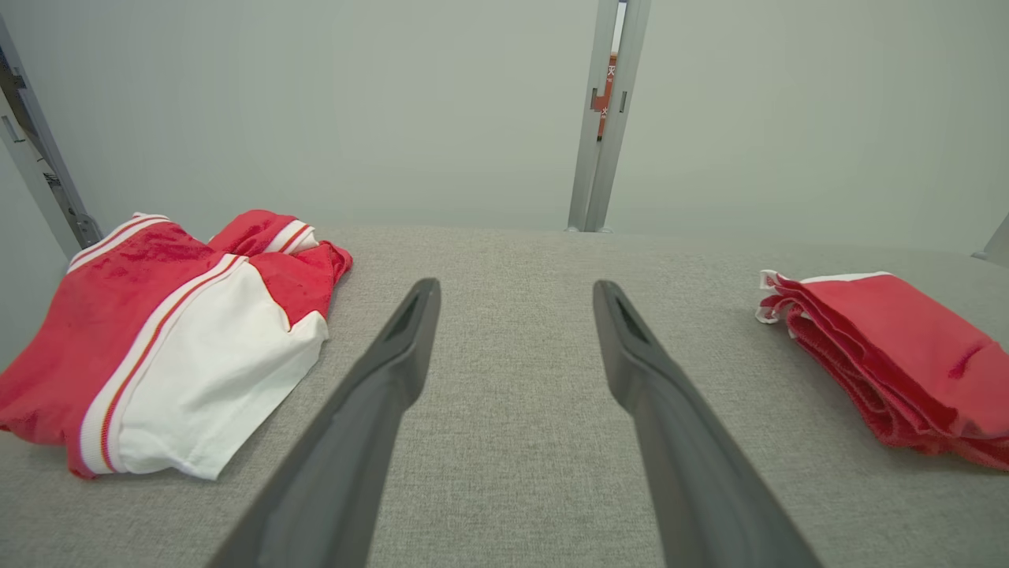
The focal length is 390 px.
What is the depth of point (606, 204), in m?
0.773
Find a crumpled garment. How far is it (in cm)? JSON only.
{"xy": [158, 340], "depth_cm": 21.3}
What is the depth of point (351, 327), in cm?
28.9
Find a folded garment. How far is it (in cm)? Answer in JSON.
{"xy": [891, 355], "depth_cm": 21.4}
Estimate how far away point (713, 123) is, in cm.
69.5
